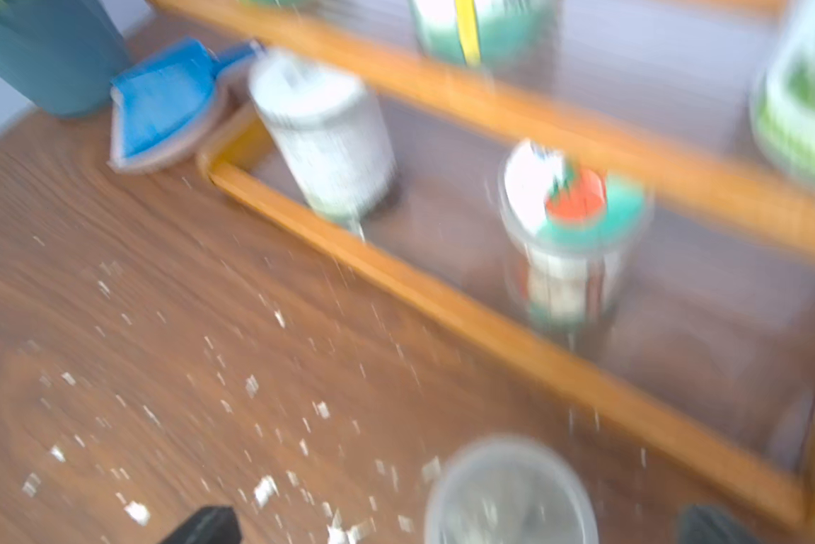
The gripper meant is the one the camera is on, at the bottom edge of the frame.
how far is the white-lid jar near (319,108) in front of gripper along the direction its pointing About 25.6 cm, forward only.
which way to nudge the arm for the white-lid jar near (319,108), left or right That's left.
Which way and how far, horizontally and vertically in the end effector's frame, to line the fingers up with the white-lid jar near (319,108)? Go 7.2 cm to the left and 3.2 cm up.
